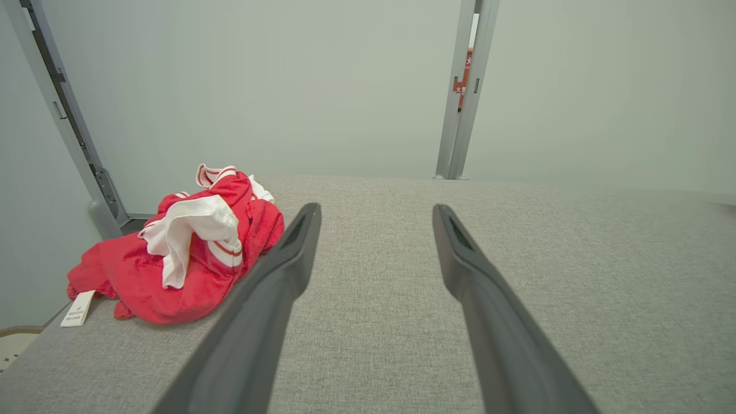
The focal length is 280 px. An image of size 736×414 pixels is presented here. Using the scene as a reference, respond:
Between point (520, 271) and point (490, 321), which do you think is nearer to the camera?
point (490, 321)

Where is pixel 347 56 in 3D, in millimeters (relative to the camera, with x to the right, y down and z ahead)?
(-49, -329, 647)

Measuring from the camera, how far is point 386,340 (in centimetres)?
21.6

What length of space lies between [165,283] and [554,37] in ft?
2.721

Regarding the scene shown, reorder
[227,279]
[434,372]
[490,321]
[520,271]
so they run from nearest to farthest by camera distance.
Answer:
[490,321] → [434,372] → [227,279] → [520,271]

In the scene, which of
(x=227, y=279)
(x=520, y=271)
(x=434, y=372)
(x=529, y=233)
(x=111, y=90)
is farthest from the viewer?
(x=111, y=90)

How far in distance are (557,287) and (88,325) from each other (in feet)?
1.384

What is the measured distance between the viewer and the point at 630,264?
0.949 feet

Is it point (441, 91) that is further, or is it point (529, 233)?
point (441, 91)

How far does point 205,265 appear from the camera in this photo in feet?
0.798

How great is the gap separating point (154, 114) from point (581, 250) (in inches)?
36.68

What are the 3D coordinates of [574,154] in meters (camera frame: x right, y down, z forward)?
(0.561, -0.118, 0.753)

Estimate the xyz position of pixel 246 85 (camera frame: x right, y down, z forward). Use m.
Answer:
(-0.297, -0.276, 0.678)

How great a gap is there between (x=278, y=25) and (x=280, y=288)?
703 millimetres

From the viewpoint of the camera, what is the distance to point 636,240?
327mm

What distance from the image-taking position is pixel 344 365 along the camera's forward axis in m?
0.200

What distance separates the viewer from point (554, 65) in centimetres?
64.6

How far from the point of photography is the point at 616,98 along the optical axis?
2.225ft

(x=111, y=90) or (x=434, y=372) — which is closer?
(x=434, y=372)

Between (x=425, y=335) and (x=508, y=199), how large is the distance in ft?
0.885

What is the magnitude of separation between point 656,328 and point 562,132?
0.631 metres

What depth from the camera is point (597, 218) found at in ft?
1.210

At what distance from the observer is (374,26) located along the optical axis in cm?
61.7
